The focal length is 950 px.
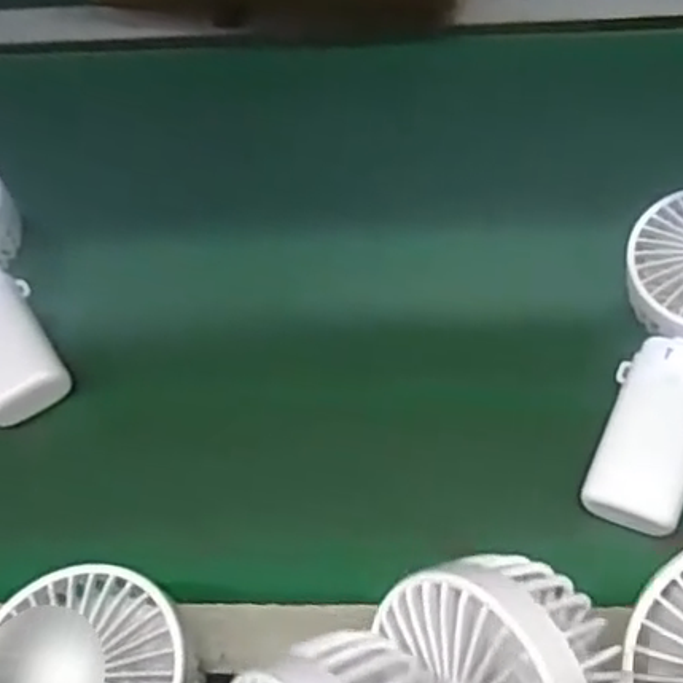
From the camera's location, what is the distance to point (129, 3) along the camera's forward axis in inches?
27.18

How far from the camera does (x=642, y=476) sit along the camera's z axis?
422 mm

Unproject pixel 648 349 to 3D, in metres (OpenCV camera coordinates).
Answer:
(0.150, 0.004, 0.448)

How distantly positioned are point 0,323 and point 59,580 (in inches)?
7.28

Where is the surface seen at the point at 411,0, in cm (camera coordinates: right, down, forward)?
(4.8, -22.8, 63.5)

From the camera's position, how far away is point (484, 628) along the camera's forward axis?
27.1 cm

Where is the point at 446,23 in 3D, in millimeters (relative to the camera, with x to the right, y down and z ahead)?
(73, -217, 643)

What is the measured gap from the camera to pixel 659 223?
0.47 metres

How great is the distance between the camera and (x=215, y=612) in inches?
18.40

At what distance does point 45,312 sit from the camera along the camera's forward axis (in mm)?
545

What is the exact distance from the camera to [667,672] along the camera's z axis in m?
0.32

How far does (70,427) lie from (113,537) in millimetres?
63

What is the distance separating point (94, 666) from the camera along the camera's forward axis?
38.6 centimetres

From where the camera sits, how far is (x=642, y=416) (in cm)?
43.3
